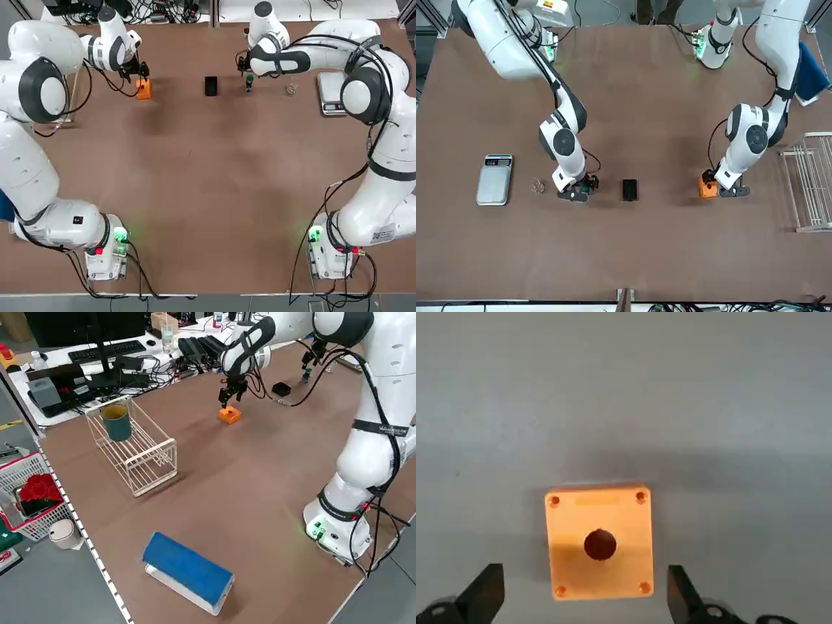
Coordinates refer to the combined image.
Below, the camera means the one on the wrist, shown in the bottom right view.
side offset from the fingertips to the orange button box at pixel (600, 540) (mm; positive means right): 6
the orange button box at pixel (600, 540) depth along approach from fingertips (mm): 47
